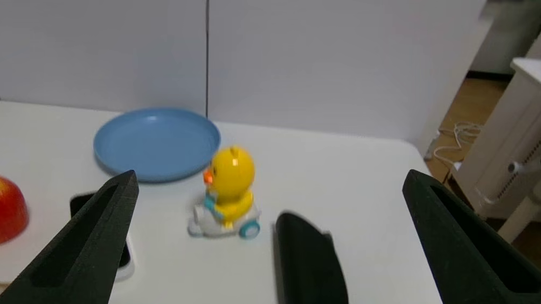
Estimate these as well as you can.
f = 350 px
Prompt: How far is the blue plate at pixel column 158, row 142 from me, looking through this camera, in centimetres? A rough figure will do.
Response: 59 cm

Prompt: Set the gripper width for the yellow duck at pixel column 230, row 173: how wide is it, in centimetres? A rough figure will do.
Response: 5 cm

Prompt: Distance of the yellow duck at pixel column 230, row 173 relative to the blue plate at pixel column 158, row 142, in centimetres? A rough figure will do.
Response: 26 cm

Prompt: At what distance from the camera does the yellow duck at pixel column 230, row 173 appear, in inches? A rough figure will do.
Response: 15 in

